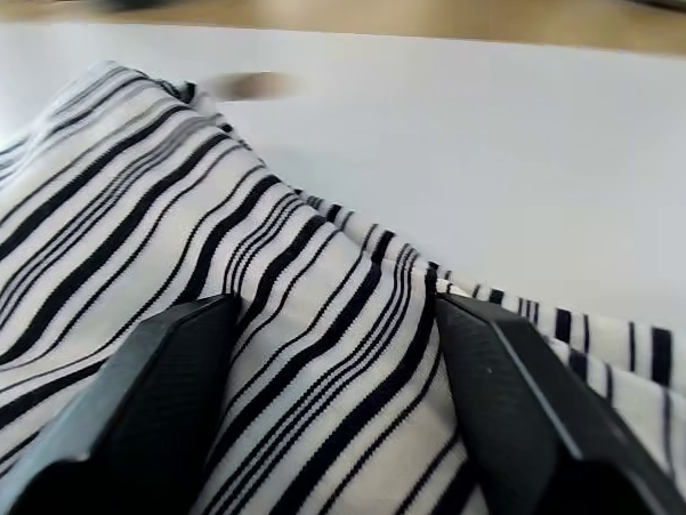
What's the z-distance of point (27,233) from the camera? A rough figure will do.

11cm

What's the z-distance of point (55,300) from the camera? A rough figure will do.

10cm

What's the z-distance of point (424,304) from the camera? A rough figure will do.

10cm

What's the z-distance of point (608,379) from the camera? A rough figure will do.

8cm

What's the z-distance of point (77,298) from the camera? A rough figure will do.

10cm

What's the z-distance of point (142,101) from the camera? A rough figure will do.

13cm

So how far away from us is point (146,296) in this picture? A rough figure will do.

10cm

